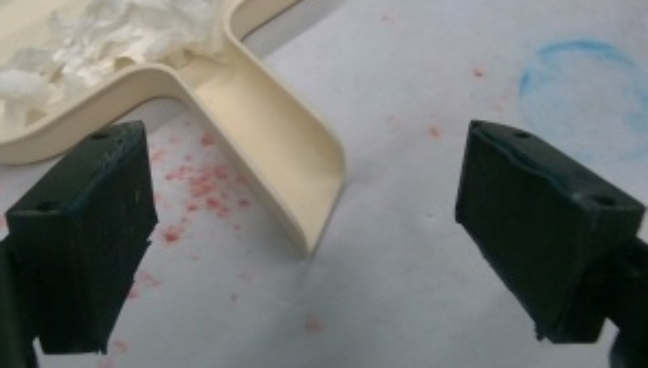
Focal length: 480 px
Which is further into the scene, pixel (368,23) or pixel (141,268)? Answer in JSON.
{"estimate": "pixel (368,23)"}
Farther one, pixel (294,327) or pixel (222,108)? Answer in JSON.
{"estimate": "pixel (222,108)"}
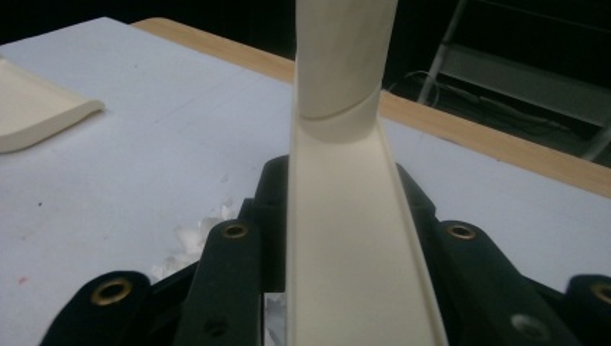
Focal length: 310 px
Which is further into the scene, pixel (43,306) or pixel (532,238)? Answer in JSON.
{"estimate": "pixel (532,238)"}
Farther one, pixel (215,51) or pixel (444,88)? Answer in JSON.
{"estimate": "pixel (444,88)"}
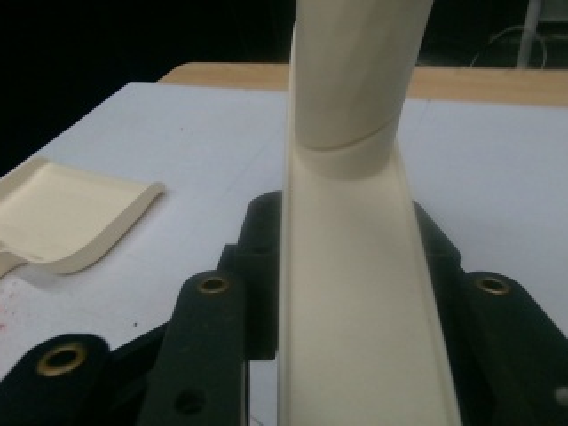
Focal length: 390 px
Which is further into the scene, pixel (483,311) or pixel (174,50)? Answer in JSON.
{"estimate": "pixel (174,50)"}
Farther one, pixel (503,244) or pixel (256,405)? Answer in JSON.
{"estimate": "pixel (503,244)"}
